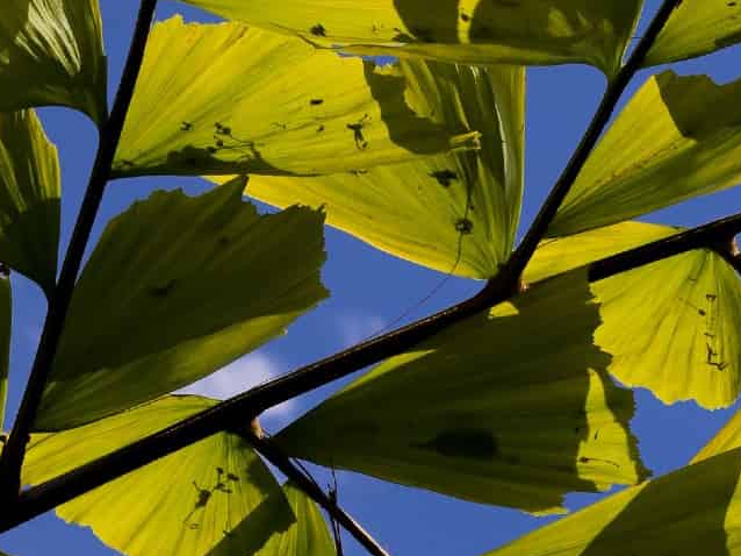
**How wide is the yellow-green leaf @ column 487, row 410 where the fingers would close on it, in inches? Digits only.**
3.4

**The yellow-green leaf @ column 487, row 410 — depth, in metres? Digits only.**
0.945

